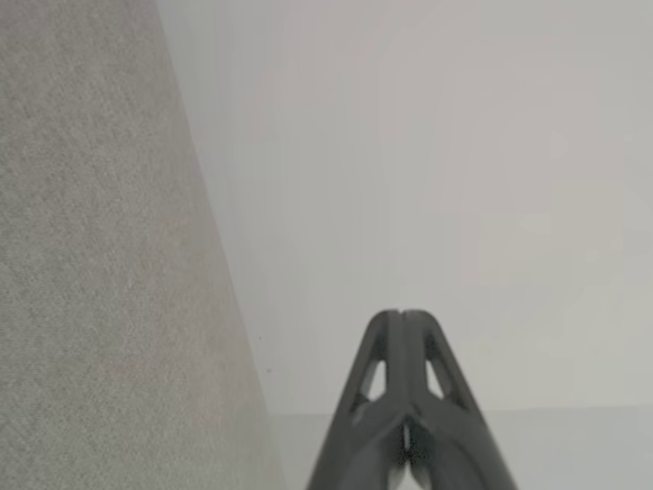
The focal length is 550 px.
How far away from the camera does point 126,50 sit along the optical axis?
0.976ft

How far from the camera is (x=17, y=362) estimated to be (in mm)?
208

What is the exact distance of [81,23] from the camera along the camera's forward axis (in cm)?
25.9

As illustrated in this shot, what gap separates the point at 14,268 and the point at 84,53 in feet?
0.350

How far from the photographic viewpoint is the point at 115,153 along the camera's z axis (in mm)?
276

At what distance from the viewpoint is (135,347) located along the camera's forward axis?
0.924 ft

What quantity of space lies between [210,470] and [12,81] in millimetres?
260

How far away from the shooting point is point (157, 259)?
312 millimetres

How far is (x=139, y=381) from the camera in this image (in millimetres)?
284

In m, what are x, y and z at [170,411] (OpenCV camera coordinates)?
(-0.084, 0.091, 0.315)

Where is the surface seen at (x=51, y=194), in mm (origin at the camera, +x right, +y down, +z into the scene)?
(-106, -20, 229)

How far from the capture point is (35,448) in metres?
0.214

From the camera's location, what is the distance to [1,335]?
0.202 meters

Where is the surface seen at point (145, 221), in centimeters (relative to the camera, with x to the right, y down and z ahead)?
(-9.3, -1.2, 30.2)
